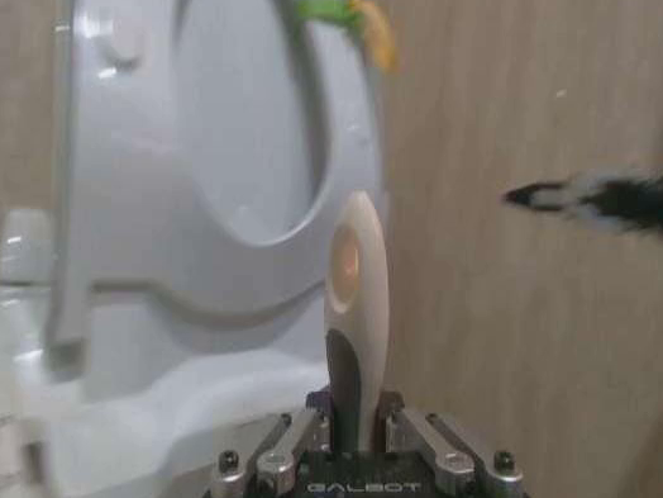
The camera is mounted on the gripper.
(1) Which lies at the greater depth: the point at (276, 275) or the point at (483, 385)?
Solution: point at (483, 385)
(2) Need to know how much deeper the point at (319, 209) is than the point at (122, 463). (in inches) Number only.
Solution: 5.4
(3) Relative to the camera, is the point at (161, 58) nearer than the point at (265, 57)? Write 1 for yes and 0 for no.
Solution: 1
(4) How far off is the point at (96, 446) from whoever took this picture in inches? Number only.
Solution: 14.3
